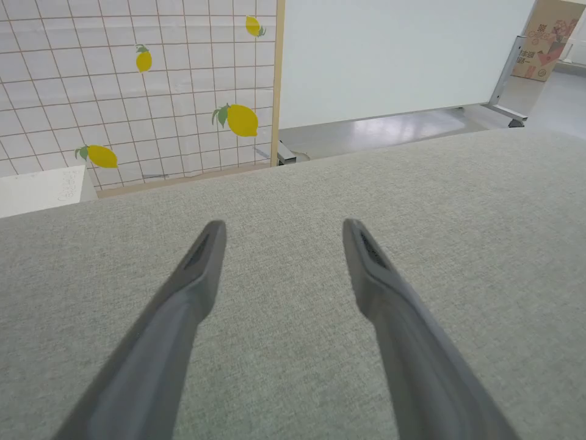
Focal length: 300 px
Looking at this photo, what's the depth of the spot at pixel (333,374) (inches)? Return JSON.

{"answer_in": 5.2}

Looking at this photo, what's the depth of the spot at pixel (488,117) (inches)? Return JSON.

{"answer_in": 58.2}

Looking at this photo, what's the depth of the spot at pixel (532,189) (inches)? Return JSON.

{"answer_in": 11.0}

Looking at this photo, what's the depth of the spot at pixel (417,234) (inches)? Return JSON.

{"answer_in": 8.4}

Looking at this photo, what's the depth of the spot at pixel (350,234) (inches)? Return JSON.

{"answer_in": 4.0}

